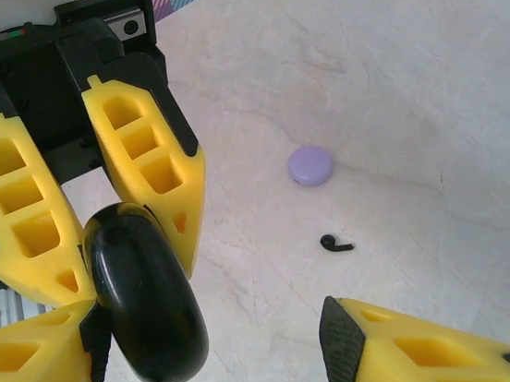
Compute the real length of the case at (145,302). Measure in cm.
5
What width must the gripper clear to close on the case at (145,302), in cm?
2
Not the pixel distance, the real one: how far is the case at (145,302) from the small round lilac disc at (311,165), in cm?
36
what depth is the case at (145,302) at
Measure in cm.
8
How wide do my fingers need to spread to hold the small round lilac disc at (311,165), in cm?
5
